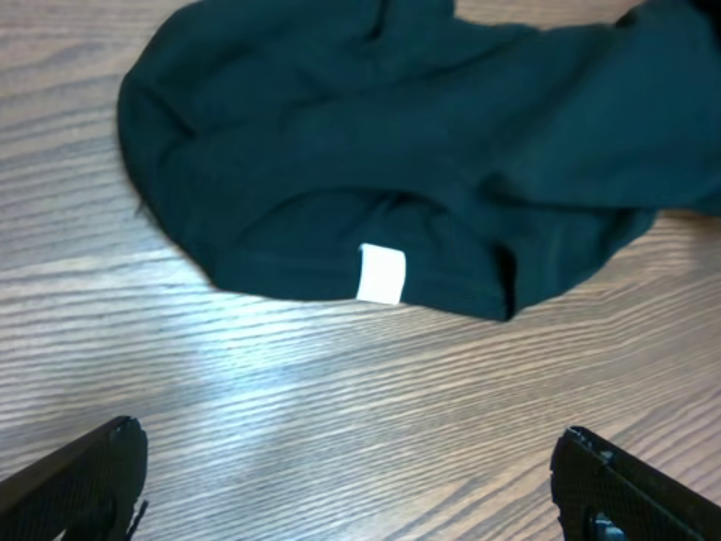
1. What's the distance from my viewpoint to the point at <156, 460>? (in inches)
9.2
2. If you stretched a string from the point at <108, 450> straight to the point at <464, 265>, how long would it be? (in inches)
10.1
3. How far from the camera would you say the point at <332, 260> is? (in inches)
11.1
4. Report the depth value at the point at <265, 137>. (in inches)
10.9
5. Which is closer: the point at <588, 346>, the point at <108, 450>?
point at <108, 450>
